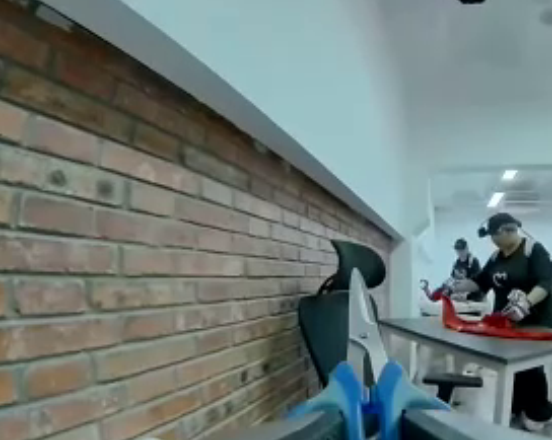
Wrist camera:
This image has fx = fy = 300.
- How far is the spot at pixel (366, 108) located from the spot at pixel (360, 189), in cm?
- 51 cm
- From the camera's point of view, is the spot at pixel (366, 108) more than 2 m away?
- No
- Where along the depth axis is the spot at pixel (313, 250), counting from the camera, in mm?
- 1247 mm
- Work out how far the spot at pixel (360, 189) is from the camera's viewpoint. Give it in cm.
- 140 cm
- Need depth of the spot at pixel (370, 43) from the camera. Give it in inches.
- 70 in
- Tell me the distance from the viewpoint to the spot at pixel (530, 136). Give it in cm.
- 224 cm
